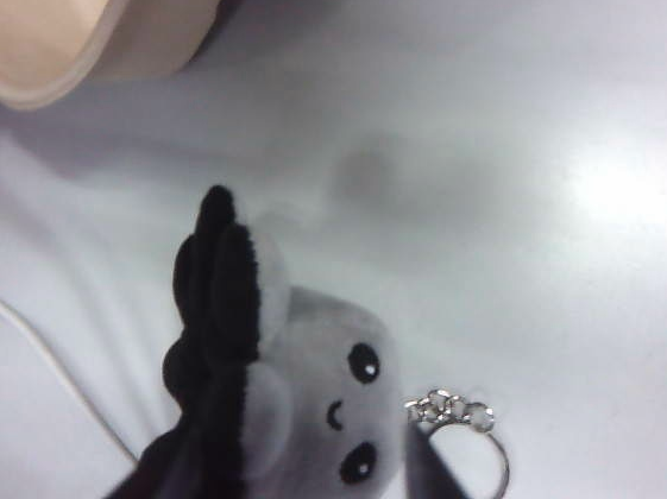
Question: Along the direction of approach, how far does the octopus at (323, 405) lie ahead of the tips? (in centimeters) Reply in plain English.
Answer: Along the gripper's pointing direction, the octopus at (323, 405) lies ahead of the fingertips by 1.4cm.

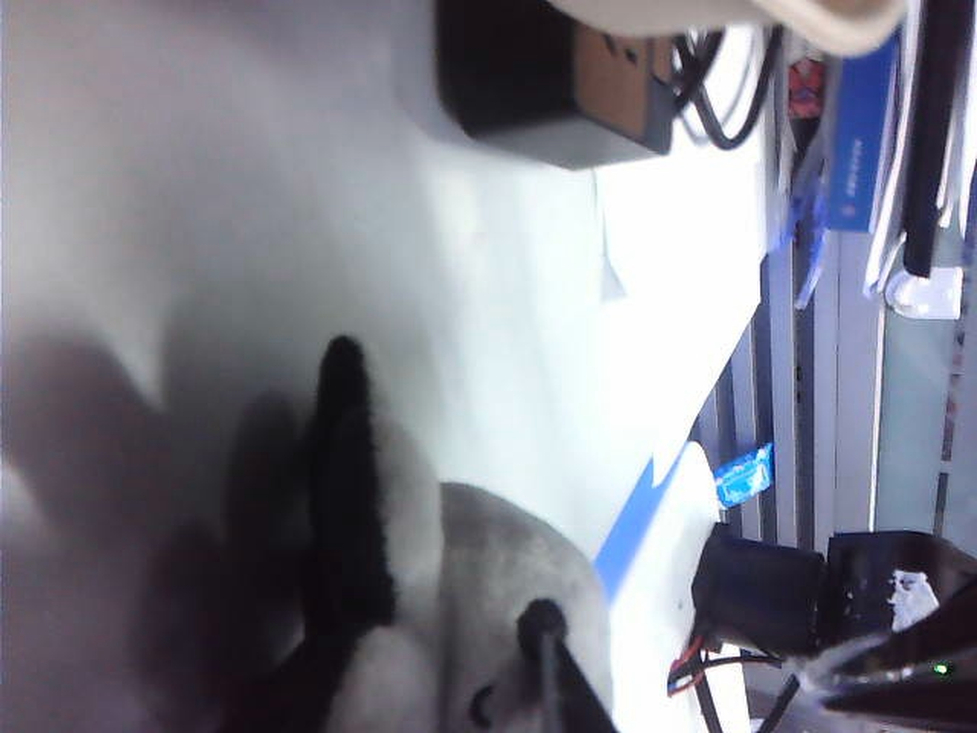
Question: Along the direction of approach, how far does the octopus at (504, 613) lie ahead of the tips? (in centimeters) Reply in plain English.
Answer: Along the gripper's pointing direction, the octopus at (504, 613) lies ahead of the fingertips by 1.2cm.

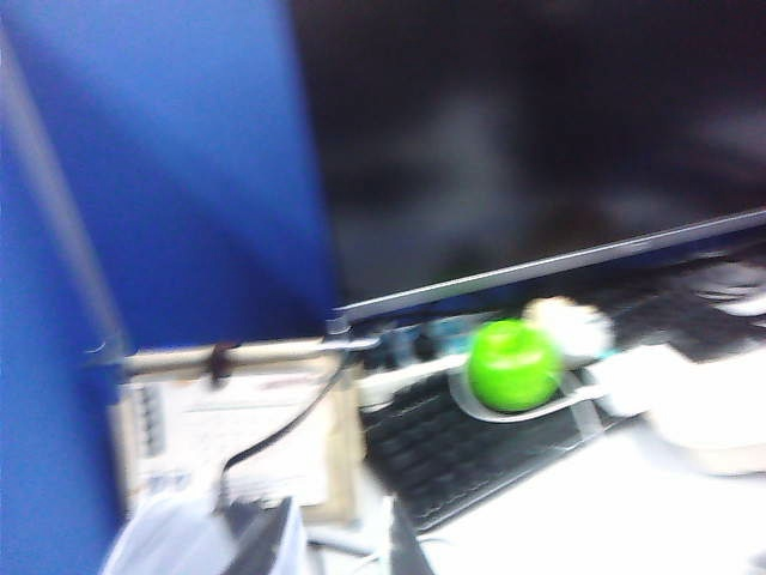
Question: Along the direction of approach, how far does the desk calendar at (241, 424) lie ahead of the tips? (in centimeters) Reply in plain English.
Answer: Along the gripper's pointing direction, the desk calendar at (241, 424) lies ahead of the fingertips by 27.5cm.

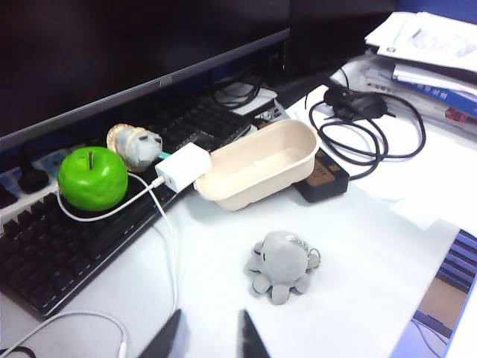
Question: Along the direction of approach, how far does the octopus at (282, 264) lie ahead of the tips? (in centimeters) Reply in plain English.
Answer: Along the gripper's pointing direction, the octopus at (282, 264) lies ahead of the fingertips by 22.6cm.

